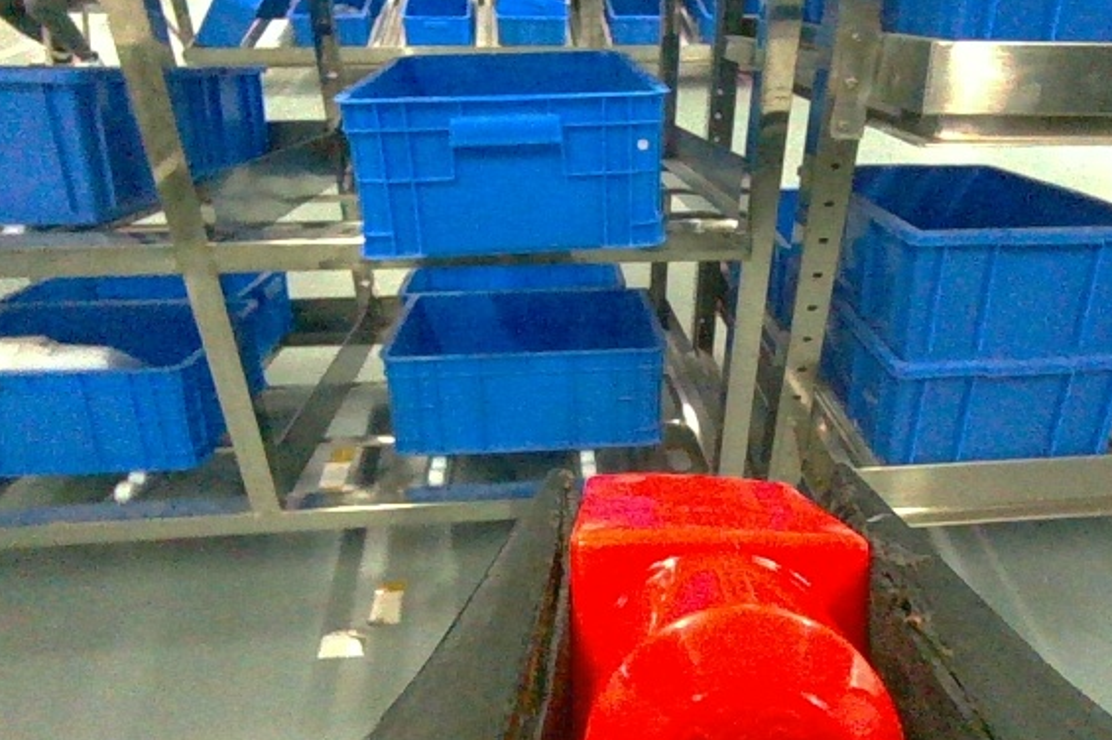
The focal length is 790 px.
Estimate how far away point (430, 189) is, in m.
0.794
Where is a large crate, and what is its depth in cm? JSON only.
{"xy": [969, 262], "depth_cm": 94.7}
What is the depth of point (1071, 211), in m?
1.151
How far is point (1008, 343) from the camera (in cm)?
100.7
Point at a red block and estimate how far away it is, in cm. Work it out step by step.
Pixel: (717, 587)
Opposite edges: (573, 623), (864, 623)
Size in pixels = 864 - 573 = 291 px
True size ≈ 3.0 cm
Distance = focal length × true size / size in pixels = 790 × 3.0 / 291 = 8.1 cm
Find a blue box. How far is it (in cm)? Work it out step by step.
Pixel: (485, 154)
Opposite edges: (354, 159), (662, 144)
Size in pixels = √((662 - 354)² + (159 - 144)²) = 308 px
True size ≈ 30.8 cm
Distance = focal length × true size / size in pixels = 790 × 30.8 / 308 = 79.0 cm
